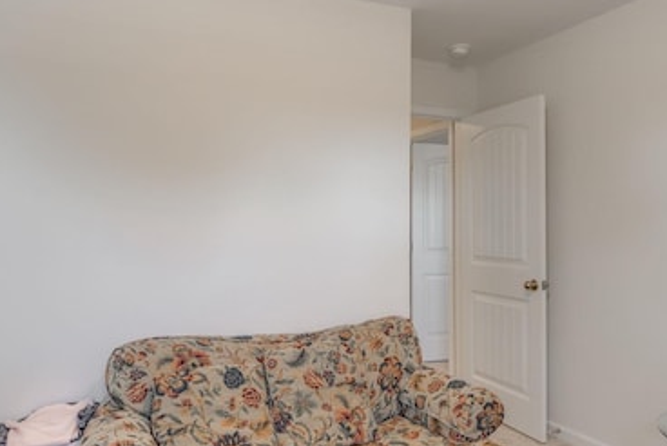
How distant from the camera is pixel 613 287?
115 inches

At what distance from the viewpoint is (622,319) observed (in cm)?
285

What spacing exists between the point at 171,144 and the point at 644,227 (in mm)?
2368

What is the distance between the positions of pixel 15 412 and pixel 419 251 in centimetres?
362

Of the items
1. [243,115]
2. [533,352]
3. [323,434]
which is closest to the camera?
[323,434]

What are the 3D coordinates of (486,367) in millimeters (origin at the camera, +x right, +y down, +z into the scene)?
(1049, 984, 3679)

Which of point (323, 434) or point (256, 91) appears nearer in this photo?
point (323, 434)

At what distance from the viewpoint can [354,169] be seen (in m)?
2.86

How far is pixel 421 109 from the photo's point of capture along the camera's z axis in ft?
12.5

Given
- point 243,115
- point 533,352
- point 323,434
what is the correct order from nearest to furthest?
point 323,434, point 243,115, point 533,352

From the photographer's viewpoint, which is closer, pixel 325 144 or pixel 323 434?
pixel 323 434

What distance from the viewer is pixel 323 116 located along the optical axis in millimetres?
2807

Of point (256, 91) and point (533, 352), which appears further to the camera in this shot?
point (533, 352)

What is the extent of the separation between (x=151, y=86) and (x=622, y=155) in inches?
94.4

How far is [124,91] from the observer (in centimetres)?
246

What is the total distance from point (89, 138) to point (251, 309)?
3.37 ft

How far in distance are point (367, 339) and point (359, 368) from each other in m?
0.15

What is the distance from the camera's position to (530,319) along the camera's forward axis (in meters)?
3.27

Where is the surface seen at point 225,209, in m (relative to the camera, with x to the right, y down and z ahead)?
(-0.50, -0.06, 2.61)

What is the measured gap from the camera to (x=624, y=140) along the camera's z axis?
2.85 metres

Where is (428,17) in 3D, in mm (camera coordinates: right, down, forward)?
(539, -1153, 3065)

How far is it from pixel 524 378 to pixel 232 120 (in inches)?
90.7

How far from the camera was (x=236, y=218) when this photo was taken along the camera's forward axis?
2.63m
